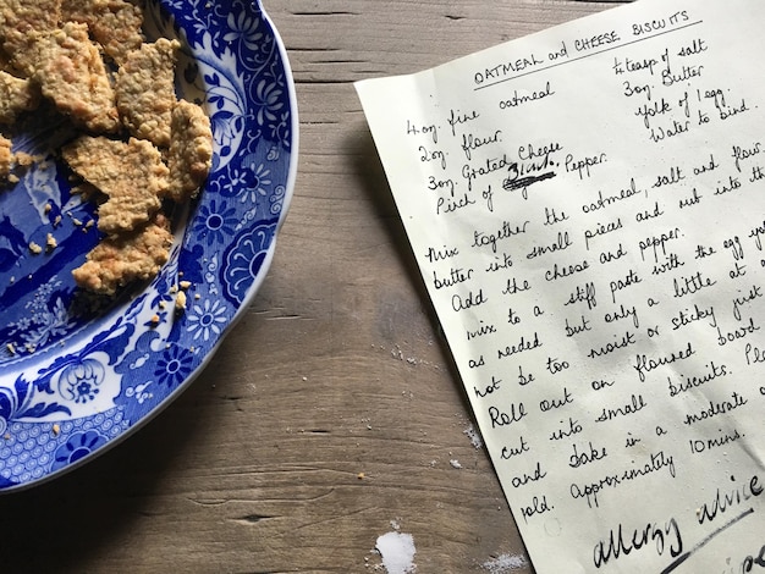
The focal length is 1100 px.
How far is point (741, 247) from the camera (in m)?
0.499
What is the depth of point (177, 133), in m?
0.480
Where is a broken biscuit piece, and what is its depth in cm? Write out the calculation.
Position in the image: (76, 77)
Opposite edges: (53, 31), (105, 132)
Size in the image = √((105 - 53)² + (132 - 31)²) = 114 px
Physical size ≈ 5.0 cm
Distance from the camera = focal length · physical size / size in the image = 1100 · 5.0 / 114 = 48.2 cm
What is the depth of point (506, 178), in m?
0.506
